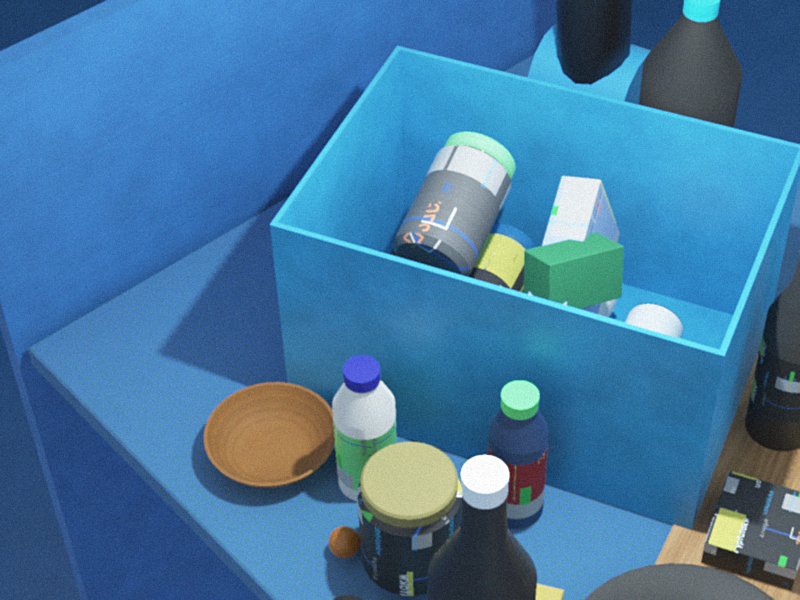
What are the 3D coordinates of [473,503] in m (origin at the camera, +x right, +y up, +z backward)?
(0.047, -0.130, -1.008)

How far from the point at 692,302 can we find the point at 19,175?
2.095 ft

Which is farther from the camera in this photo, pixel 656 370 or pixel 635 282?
pixel 635 282

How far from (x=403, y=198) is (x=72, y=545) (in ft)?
1.777

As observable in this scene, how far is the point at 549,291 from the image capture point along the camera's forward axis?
4.276 feet

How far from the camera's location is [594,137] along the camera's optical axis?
1.426m

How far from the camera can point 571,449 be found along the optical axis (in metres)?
1.328

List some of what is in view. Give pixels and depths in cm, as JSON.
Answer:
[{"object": "block", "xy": [575, 271], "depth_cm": 131.0}, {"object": "bottle", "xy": [361, 420], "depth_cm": 129.2}]

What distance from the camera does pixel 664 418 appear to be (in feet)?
4.113

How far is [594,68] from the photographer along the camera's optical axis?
1.462m

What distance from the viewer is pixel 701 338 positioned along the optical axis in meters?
1.485

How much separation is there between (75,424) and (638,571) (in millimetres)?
635

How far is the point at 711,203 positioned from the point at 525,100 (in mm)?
192

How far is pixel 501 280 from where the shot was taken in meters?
1.462

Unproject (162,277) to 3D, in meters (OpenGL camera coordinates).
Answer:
(-0.236, 0.022, -1.566)

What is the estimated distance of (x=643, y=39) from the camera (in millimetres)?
3113

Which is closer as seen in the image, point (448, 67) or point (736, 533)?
point (736, 533)

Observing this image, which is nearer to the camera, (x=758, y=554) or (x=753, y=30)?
(x=758, y=554)
